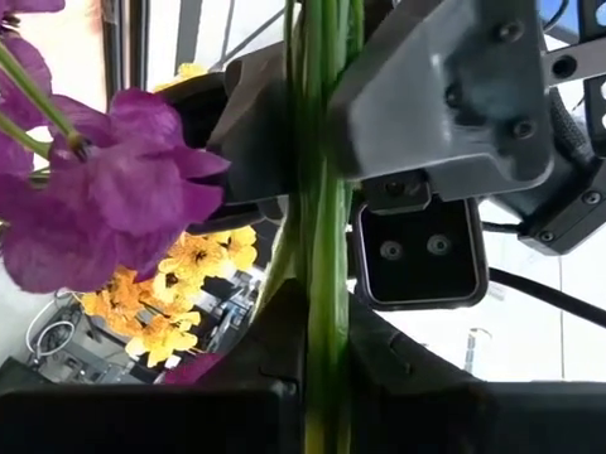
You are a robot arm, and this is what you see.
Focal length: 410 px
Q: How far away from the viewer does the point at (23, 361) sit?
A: 2.462 metres
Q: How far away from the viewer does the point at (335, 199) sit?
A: 0.091 metres
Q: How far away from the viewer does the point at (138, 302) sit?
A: 0.252 metres
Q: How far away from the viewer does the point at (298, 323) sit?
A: 0.078 metres
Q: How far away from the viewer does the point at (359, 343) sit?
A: 0.071 metres
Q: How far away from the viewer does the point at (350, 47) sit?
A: 0.098 metres
